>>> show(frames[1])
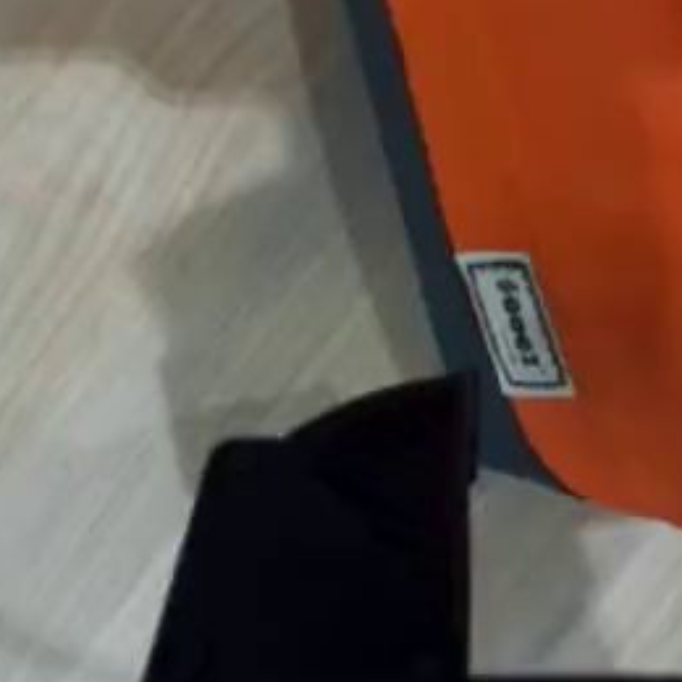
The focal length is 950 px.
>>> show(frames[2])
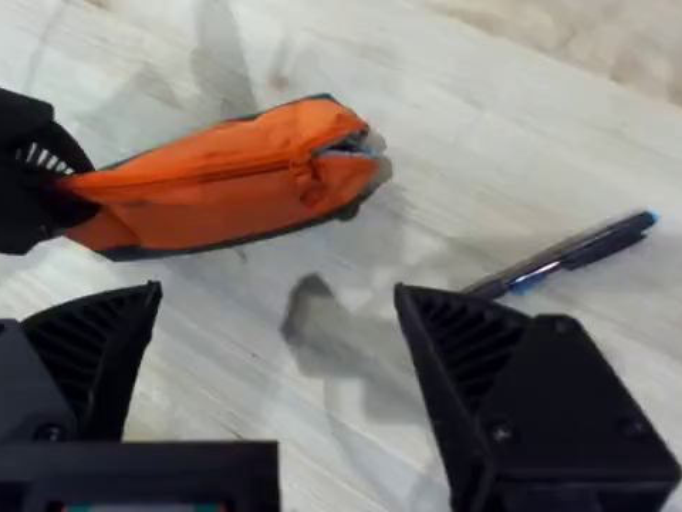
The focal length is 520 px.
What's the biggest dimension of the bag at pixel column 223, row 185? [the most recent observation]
Approximately 199 millimeters
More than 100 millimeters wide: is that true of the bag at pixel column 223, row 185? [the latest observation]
Nope
